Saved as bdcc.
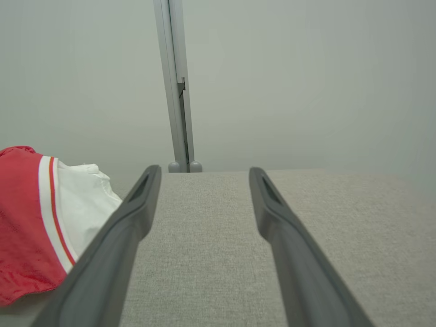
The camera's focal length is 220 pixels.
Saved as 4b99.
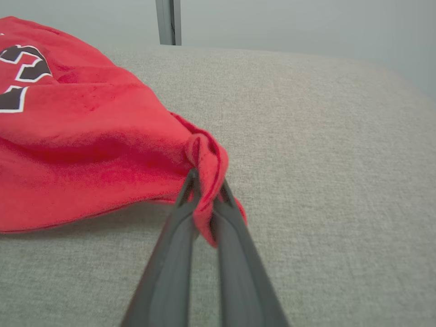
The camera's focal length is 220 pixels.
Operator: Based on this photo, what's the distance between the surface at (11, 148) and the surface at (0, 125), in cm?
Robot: 1.7
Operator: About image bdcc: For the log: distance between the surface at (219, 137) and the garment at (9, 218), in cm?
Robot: 54.7
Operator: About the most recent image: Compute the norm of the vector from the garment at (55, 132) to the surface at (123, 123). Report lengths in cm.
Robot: 4.5
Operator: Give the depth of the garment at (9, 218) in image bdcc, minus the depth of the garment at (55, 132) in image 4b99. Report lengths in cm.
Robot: 4.3
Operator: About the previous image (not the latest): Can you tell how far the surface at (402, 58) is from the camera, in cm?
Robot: 56.5
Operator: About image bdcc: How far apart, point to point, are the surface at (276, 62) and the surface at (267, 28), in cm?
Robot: 8.3
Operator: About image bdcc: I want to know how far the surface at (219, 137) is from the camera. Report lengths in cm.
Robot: 67.6
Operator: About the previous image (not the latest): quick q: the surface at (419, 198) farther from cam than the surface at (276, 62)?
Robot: No
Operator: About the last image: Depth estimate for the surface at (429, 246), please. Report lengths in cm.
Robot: 14.5
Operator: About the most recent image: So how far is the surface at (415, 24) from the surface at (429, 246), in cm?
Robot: 70.4
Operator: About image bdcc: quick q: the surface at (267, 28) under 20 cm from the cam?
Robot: No
